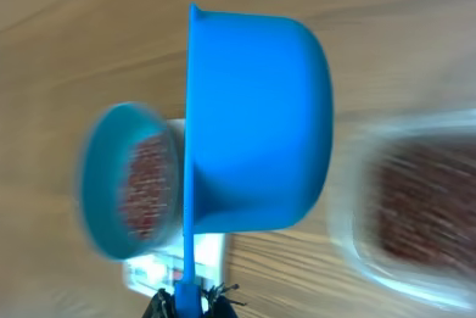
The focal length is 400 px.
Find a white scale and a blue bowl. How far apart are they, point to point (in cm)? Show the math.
White scale: pixel (152, 269), depth ≈ 49.7 cm
Blue bowl: pixel (128, 123), depth ≈ 46.1 cm
Difference in the image plane ≈ 18.1 cm
Depth difference = 49.7 - 46.1 = 3.6 cm
Total distance = √(difference in the image plane² + depth difference²) = √(18.1² + 3.6²) = 18.5 cm
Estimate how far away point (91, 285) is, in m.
0.611
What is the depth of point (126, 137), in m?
0.478
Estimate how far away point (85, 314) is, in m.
0.614
